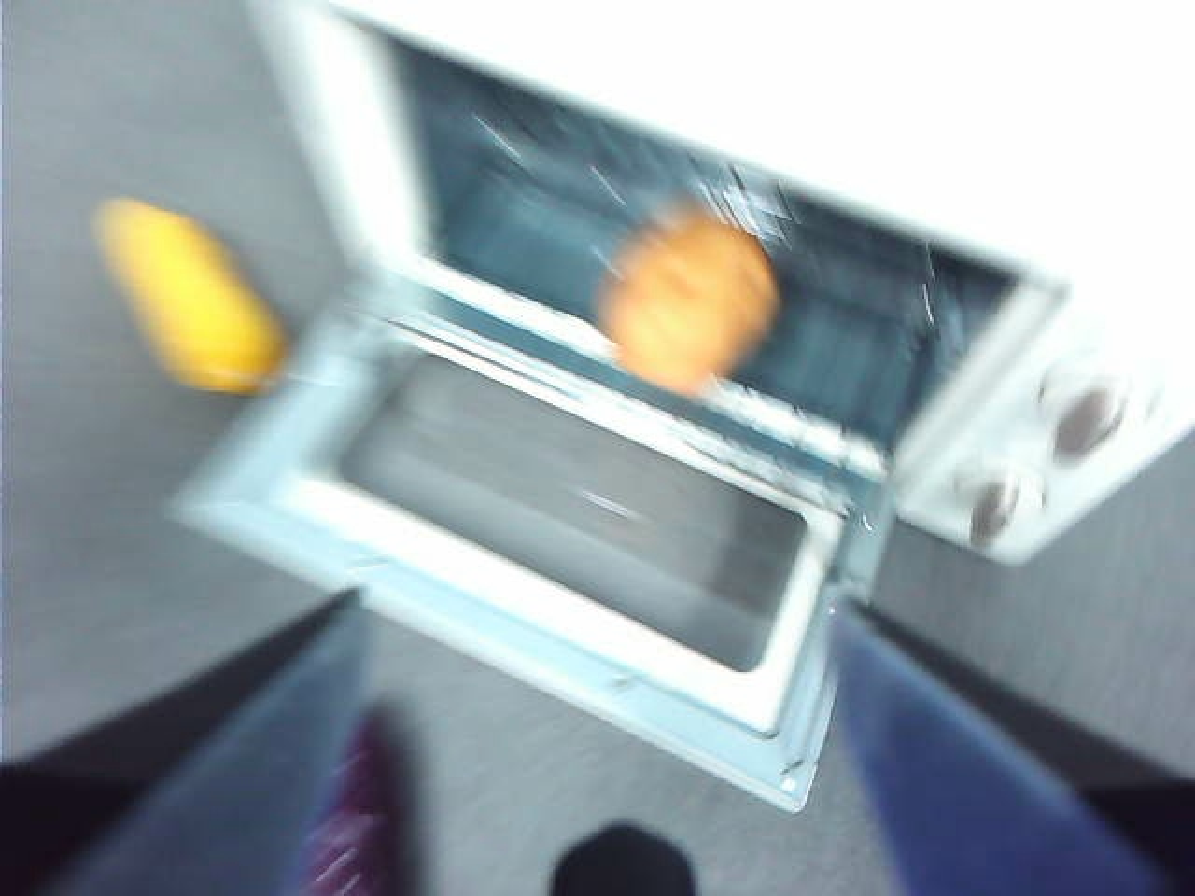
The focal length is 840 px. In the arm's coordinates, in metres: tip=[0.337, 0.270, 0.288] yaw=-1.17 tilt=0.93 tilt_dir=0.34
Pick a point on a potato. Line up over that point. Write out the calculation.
Potato: at (691, 297)
Spot straight below the gripper: (551, 839)
Error right in the image: about 0.042 m
Error up in the image: about 0.180 m
Image right, in the arm's axes = (cos(yaw), sin(yaw)) = (cos(-1.17), sin(-1.17)) = (0.390, -0.921)
Image up, in the arm's axes = (-sin(yaw), cos(yaw)) = (0.921, 0.390)
Move = error right * image right + error up * image up = 0.042 * (0.390, -0.921) + 0.180 * (0.921, 0.390) = (0.182, 0.032) m
Target = tip + move = (0.337, 0.270) + (0.182, 0.032) = (0.519, 0.302) m
Distance to move = sqrt(0.182^2 + 0.032^2) = 0.185 m
Lined up before the move (within 0.02 m)? 0.185 >= 0.02, so no
